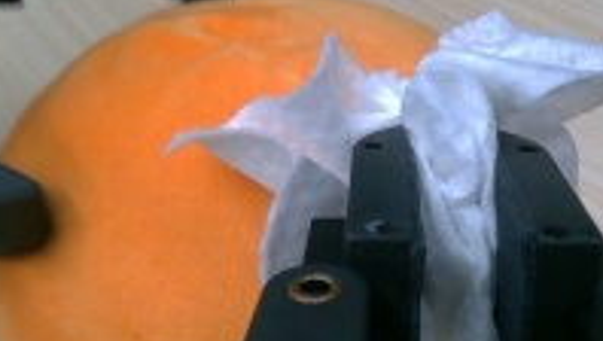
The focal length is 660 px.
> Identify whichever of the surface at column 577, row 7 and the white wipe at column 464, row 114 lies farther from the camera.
the surface at column 577, row 7
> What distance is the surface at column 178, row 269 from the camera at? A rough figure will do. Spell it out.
one hundred one millimetres
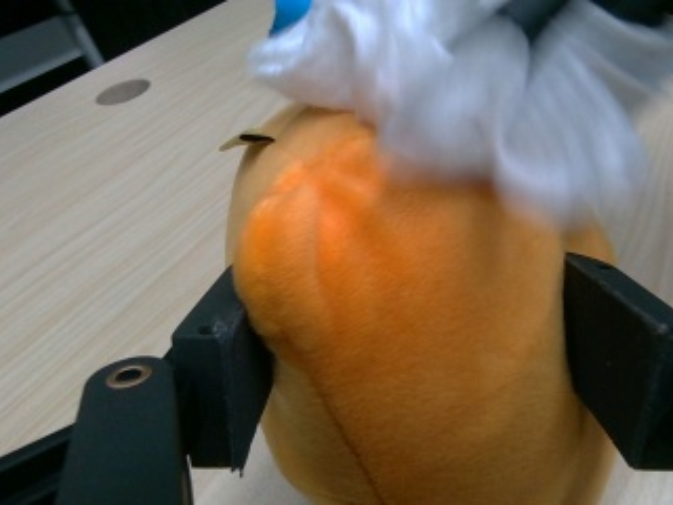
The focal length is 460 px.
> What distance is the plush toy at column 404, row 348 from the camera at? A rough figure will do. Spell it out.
seventy-two millimetres
